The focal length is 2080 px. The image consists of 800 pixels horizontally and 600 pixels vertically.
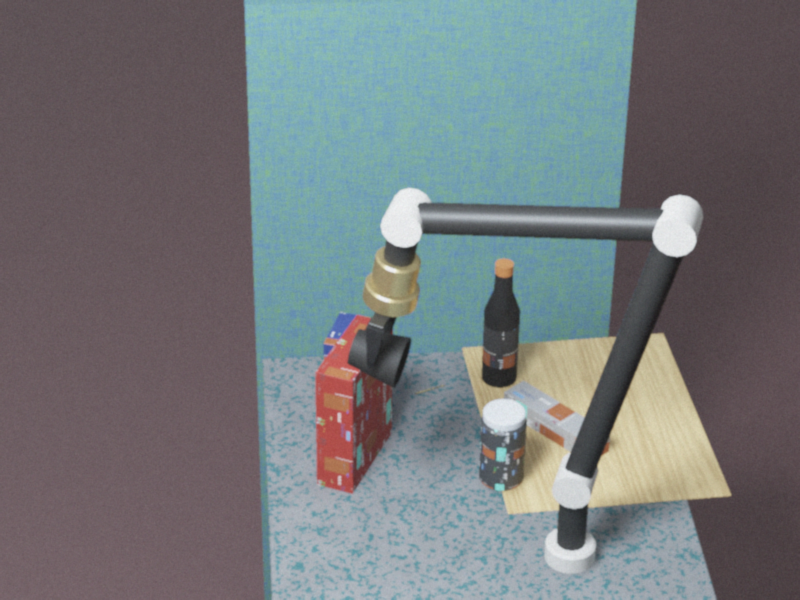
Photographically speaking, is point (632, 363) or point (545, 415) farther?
point (545, 415)

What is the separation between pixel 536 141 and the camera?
375.6 cm

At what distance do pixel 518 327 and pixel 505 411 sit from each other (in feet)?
0.862

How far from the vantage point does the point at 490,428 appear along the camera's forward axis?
3.222m

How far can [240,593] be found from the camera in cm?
435.4

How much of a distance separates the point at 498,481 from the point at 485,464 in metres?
0.034

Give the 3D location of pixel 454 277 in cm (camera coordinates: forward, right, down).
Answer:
(391.0, 10.2, -4.2)

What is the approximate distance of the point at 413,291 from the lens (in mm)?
2949

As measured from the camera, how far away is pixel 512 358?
348.2 cm

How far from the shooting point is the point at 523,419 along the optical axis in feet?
10.568

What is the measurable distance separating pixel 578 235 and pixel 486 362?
71.8 centimetres

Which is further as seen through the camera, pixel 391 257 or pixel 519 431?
pixel 519 431

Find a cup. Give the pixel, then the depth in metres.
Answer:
(385, 357), 3.003 metres

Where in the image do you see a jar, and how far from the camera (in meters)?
(502, 445), 3.225 meters

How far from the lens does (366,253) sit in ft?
12.679

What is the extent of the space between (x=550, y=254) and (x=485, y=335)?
47.5cm

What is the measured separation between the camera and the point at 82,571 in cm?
440.4

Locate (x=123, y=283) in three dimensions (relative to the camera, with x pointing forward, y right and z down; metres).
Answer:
(5.302, -0.704, -0.042)

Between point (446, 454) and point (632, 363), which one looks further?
point (446, 454)
